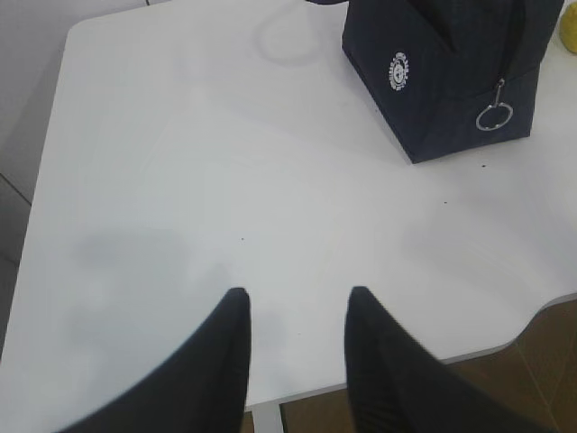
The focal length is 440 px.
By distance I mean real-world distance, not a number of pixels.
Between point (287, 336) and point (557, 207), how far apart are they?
26.6 cm

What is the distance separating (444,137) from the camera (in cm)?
42.5

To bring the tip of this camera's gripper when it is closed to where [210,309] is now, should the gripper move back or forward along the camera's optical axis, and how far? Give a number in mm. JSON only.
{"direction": "forward", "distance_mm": 265}

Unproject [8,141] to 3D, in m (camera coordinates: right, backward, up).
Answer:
(-0.458, -0.733, 0.099)

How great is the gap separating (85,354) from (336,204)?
0.26 metres

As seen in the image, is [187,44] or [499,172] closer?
[499,172]

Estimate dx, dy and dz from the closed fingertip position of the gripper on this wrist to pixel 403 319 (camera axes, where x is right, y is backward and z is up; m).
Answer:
(0.090, -0.238, -0.059)

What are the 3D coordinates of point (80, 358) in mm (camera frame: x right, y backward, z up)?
(-173, -373, -131)

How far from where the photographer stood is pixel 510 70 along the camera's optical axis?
0.38 metres

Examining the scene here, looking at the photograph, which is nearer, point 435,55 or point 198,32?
point 435,55

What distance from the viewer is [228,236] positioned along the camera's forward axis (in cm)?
42.7

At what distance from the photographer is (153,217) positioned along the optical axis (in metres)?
0.45

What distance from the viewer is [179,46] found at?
62.6 centimetres

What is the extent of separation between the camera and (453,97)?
0.39 meters

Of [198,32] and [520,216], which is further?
[198,32]

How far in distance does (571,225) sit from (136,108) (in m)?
0.49

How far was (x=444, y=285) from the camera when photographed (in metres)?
0.37

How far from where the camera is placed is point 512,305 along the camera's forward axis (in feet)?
1.16

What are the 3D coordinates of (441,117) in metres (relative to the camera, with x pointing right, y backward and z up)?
(0.138, -0.403, 0.076)

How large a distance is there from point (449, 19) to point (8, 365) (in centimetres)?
45.6

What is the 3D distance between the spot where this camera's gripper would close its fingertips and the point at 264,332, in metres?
0.26

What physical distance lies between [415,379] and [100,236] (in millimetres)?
425

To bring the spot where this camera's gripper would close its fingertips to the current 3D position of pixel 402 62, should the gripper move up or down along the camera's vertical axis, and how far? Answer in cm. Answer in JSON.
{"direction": "up", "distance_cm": 16.6}

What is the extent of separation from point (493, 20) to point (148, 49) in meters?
0.47

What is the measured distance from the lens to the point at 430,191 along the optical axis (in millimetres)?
427
